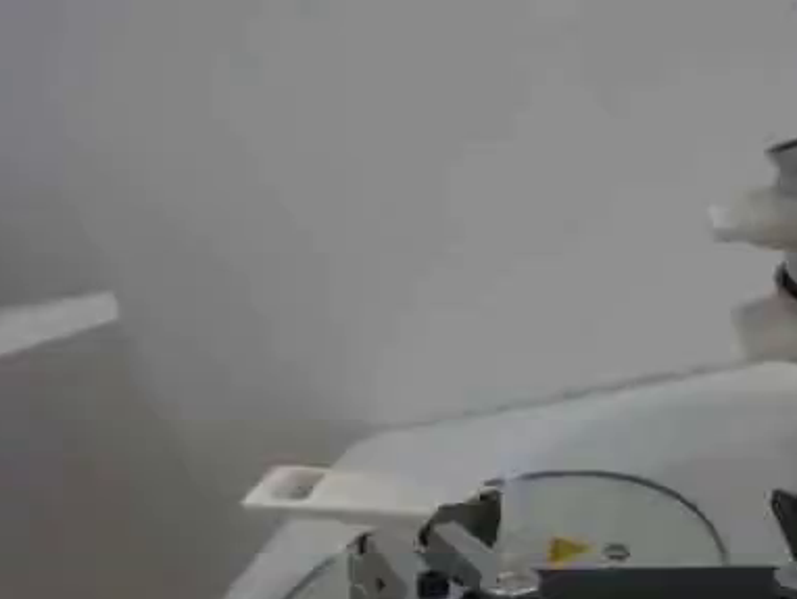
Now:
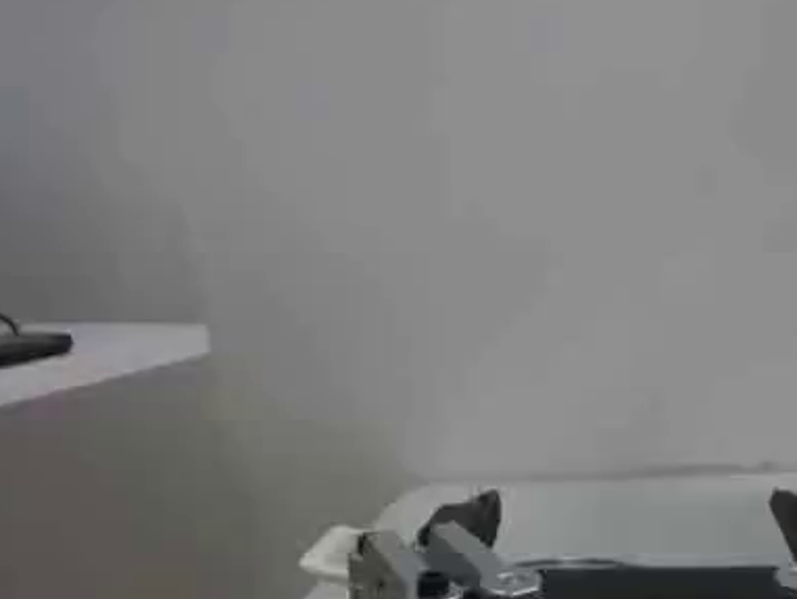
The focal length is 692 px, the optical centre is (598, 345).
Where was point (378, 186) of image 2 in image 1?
[276, 136]
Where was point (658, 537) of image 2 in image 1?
[601, 446]
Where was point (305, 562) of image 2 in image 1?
[249, 500]
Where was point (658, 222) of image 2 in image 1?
[566, 142]
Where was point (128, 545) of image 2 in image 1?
[72, 539]
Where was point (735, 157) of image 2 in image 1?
[633, 68]
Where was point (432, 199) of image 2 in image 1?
[335, 143]
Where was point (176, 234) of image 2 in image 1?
[66, 210]
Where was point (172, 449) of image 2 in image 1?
[101, 435]
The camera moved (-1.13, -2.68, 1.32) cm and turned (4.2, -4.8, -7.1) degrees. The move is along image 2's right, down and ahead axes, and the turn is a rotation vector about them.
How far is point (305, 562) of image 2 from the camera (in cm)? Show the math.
Match in image 1: (249, 500)
Lens distortion: small
Without the rotation = (249, 500) rotated by (-4.2, 4.8, 7.1) degrees = (295, 507)
Disparity in y = 507 − 562 = -55 px
Pixels from centre = 507 − 345 = 162 px
Depth = (focal length × move down − pixels from centre × move ahead) / disparity = (692 × (-2.68) − 162 × 1.32) / (-55) = (-1854.56 − 213.84) / (-55) = -2068.4 / (-55) = 37.6 cm
